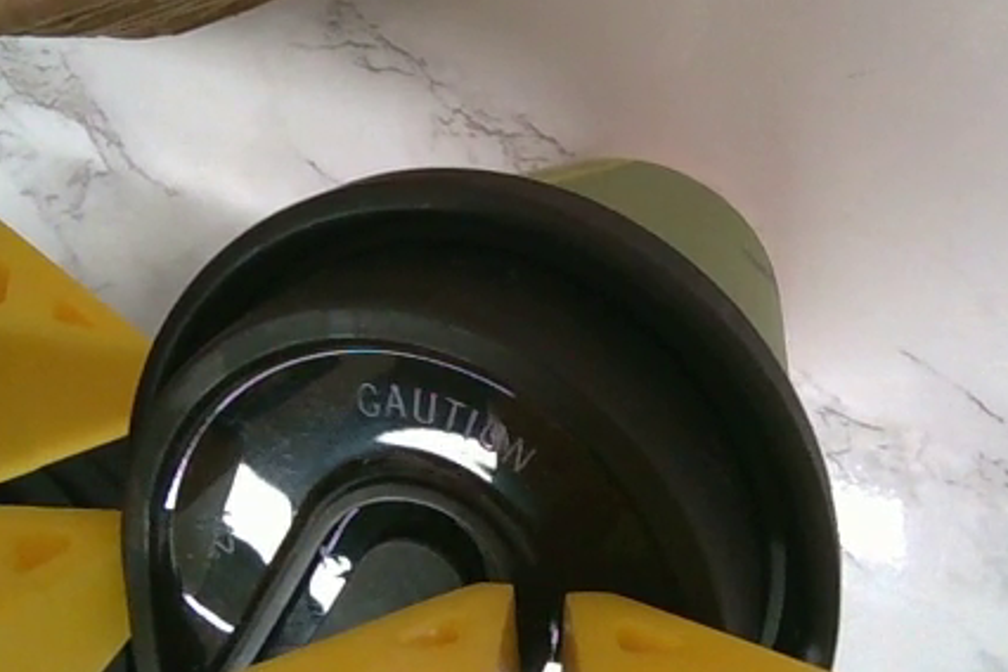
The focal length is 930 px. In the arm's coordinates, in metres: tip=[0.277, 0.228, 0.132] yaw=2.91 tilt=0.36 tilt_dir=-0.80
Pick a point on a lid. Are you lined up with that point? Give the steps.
Lid: at (490, 408)
Spot straight below the gripper: (542, 632)
Error right in the picture ≈ -0.006 m
Error up in the picture ≈ 0.023 m
Picture right, in the arm's axes = (cos(yaw), sin(yaw)) = (cos(2.91), sin(2.91)) = (-0.973, 0.230)
Picture up, in the arm's axes = (-sin(yaw), cos(yaw)) = (-0.230, -0.973)
Move = error right · picture right + error up · picture up = -0.006 · (-0.973, 0.230) + 0.023 · (-0.230, -0.973) = (0.001, -0.024) m
New position = tip + move = (0.277, 0.228) + (0.001, -0.024) = (0.278, 0.204) m
Length of the move = √(0.001² + (-0.024)²) = 0.024 m
Lined up (within 0.02 m)? 0.024 ≥ 0.02, so no
